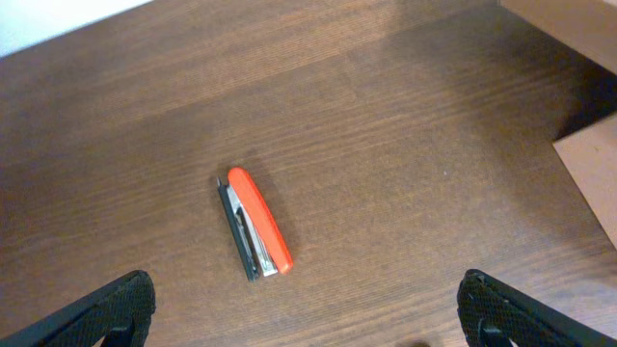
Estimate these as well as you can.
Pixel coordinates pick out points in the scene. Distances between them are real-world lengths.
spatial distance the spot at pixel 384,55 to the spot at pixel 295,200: 16.9 cm
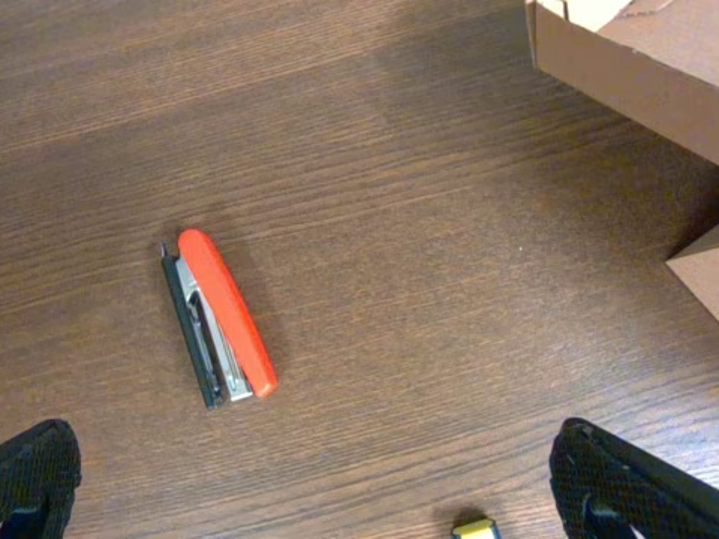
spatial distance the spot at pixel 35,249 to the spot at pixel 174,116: 12.8 cm
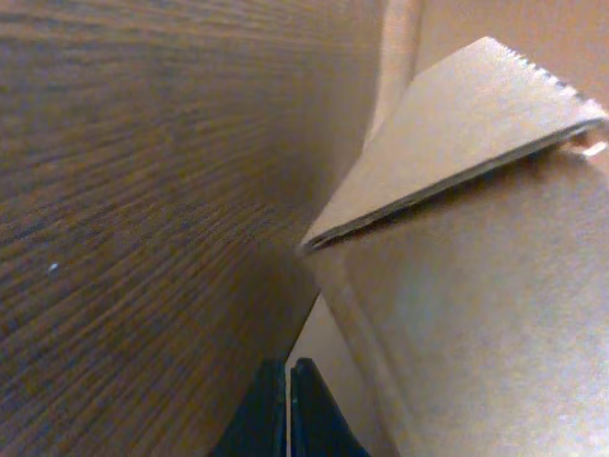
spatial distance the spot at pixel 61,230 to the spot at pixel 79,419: 3.7 cm
